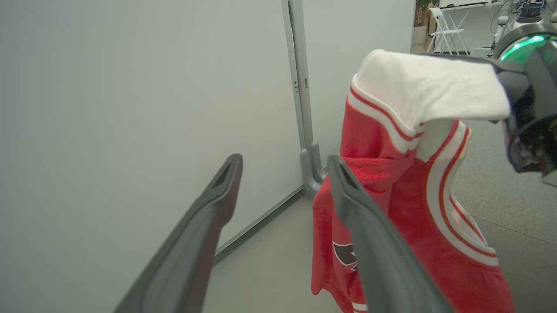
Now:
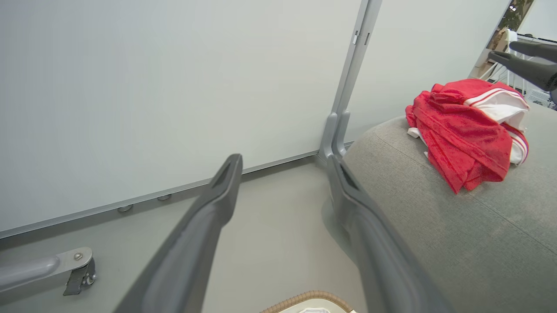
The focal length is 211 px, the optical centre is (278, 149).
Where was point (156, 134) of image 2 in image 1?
[157, 231]
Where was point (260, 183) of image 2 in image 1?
[262, 234]
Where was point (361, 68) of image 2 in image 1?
[311, 105]
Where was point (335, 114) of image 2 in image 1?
[305, 150]
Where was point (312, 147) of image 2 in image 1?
[298, 183]
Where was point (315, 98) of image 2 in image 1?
[282, 145]
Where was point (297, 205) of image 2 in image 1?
[301, 242]
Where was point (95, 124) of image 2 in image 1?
[103, 245]
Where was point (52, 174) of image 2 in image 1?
[78, 301]
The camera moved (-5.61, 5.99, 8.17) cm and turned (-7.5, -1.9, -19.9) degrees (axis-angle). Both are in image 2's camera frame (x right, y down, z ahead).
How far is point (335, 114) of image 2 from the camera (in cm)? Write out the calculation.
Match in image 1: (305, 150)
Lens distortion: small
With the camera's turn undone = (305, 150) rotated by (7.5, 1.9, 19.9) degrees = (315, 133)
Disparity in x = 315 − 335 = -20 px
Pixels from centre = 315 − 278 = 37 px
Depth = (focal length × move right − pixels from centre × move ahead) / disparity = (211 × (-5.61) − 37 × 8.17) / (-20) = (-1183.71 − 302.29) / (-20) = -1486 / (-20) = 74.3 cm
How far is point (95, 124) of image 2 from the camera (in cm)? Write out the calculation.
Match in image 1: (103, 245)
Lens distortion: too large to triangulate
Depth by eye ≈ 40.0 cm
